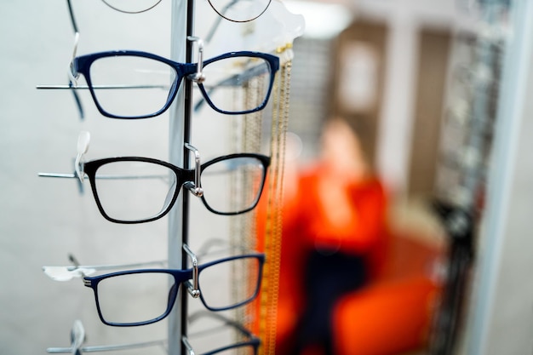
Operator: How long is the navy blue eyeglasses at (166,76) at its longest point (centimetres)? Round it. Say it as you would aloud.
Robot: Fourteen centimetres.
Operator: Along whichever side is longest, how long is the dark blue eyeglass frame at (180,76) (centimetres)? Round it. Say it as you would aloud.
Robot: Twelve centimetres.
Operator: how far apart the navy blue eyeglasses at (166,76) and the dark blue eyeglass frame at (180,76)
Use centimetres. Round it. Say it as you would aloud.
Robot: Five centimetres.
